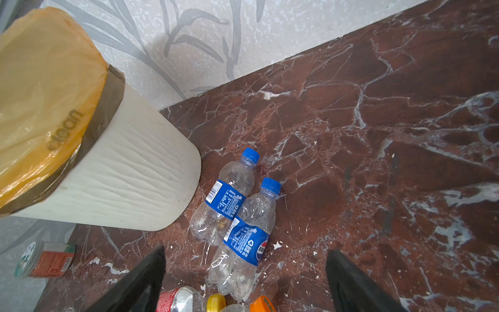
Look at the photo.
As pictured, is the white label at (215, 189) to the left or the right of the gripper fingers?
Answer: left
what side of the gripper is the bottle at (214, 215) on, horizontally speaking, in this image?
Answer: left
